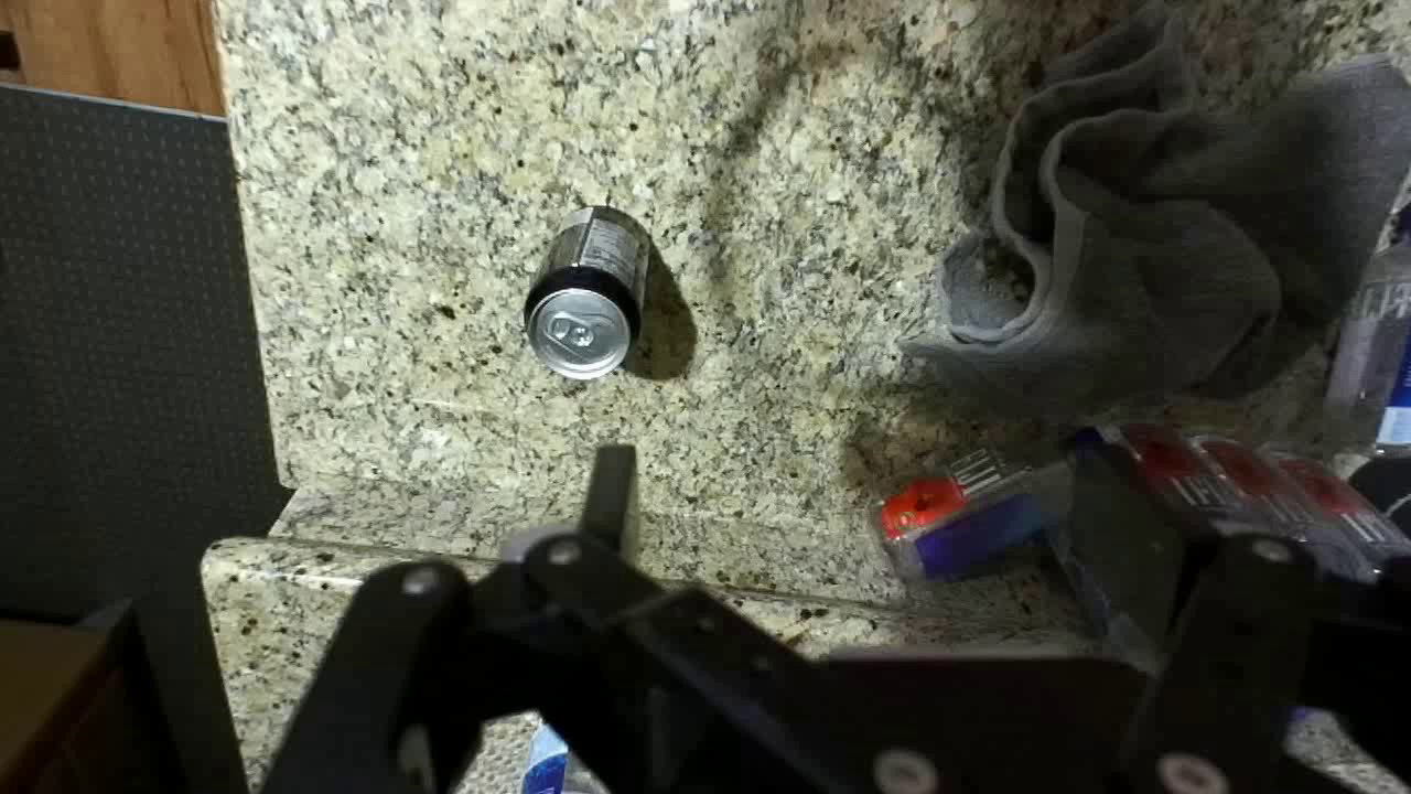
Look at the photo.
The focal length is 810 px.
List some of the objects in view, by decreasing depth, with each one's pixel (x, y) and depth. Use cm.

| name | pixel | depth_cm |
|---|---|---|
| gray cloth towel | [1167, 244] | 45.8 |
| silver black soda can | [582, 309] | 42.6 |

